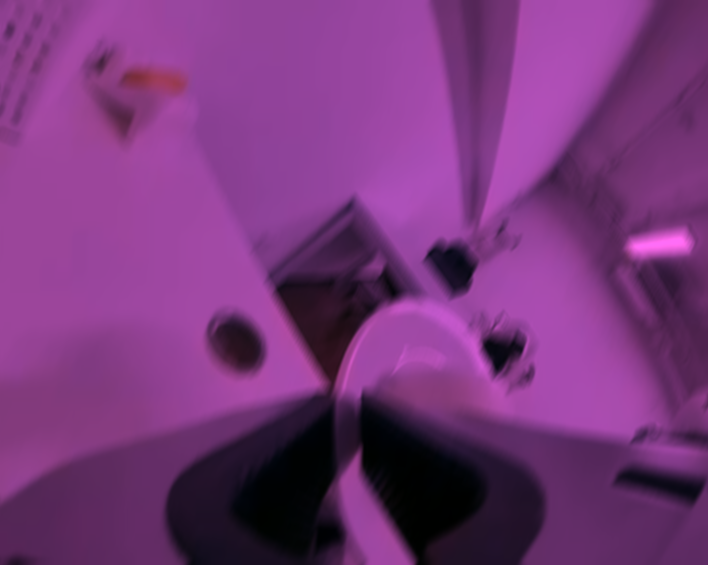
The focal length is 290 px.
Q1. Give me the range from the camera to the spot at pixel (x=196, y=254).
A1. roughly 279 millimeters

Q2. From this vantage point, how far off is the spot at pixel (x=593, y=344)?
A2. roughly 3772 millimeters

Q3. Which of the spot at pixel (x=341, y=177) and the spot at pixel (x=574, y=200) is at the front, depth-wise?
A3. the spot at pixel (x=341, y=177)

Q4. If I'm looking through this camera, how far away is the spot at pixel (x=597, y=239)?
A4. roughly 3783 millimeters

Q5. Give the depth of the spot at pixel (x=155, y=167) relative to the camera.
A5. roughly 284 millimeters

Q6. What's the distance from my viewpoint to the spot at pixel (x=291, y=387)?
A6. roughly 282 millimeters

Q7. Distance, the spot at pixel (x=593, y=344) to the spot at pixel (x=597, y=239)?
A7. roughly 1653 millimeters

